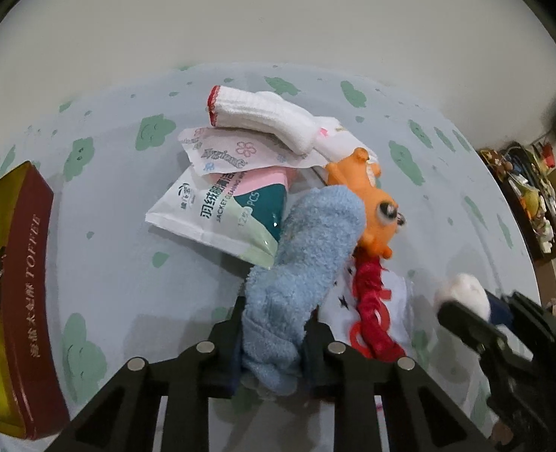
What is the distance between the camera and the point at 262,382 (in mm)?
77

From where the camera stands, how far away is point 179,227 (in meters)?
0.138

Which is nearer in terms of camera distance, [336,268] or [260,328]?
[260,328]

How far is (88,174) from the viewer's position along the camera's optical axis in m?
0.169

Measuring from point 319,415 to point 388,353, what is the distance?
60 millimetres

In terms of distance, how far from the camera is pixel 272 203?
13.9 centimetres

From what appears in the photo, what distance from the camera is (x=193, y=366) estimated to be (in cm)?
6.3

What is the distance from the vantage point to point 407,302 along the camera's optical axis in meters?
0.150

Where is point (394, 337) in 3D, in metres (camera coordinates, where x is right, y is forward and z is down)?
(0.080, 0.130, 0.074)

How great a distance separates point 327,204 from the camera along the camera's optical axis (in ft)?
0.379

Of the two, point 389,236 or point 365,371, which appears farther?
point 389,236

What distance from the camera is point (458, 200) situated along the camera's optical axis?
0.249 meters

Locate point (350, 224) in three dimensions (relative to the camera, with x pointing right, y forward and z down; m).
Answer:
(0.036, 0.113, -0.001)

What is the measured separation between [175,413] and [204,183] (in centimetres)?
12.7

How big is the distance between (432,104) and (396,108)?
218 mm

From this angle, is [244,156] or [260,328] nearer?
[260,328]

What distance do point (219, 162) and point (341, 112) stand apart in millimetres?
213
